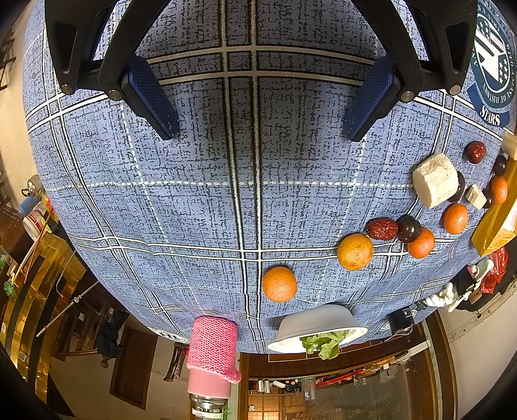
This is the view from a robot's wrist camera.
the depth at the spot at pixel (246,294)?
I'd estimate 229 millimetres.
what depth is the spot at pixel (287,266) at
Its depth is about 193 millimetres.
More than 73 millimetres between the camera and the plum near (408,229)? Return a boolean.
true
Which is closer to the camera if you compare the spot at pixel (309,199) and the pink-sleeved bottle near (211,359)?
The spot at pixel (309,199), by the look of it.
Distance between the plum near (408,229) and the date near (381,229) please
Just about 31 millimetres.
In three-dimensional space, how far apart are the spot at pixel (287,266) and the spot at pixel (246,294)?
The distance is about 74 millimetres.
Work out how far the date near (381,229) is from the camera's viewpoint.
Close to 143 millimetres.
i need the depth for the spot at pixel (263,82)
90 millimetres, roughly.
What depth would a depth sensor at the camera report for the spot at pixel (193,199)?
Close to 140 millimetres.
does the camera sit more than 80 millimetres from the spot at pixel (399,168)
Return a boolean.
true
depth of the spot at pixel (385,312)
300 millimetres or so.
